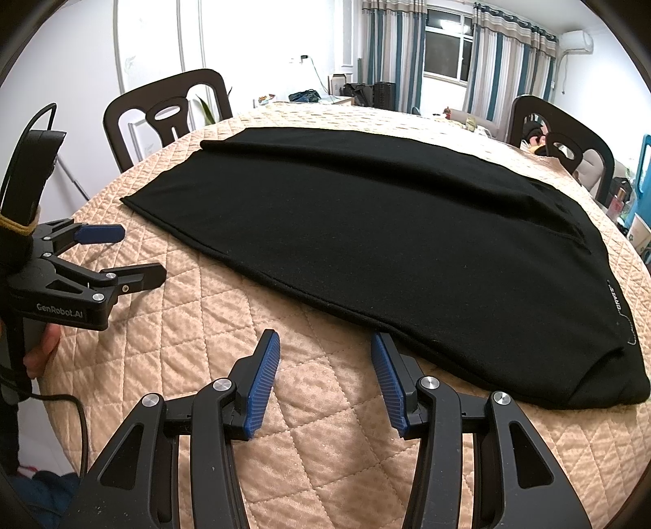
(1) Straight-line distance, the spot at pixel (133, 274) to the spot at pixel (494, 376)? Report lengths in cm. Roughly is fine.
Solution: 23 cm
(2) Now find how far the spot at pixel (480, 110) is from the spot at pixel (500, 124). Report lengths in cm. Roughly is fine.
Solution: 40 cm
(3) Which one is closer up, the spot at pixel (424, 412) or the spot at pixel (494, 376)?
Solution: the spot at pixel (424, 412)
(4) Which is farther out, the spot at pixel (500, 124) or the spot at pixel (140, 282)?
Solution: the spot at pixel (500, 124)
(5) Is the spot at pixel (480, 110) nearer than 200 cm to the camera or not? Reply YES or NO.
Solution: NO
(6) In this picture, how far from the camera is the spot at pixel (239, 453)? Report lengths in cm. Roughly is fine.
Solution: 9 cm
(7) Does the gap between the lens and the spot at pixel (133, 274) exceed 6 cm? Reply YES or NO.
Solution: YES
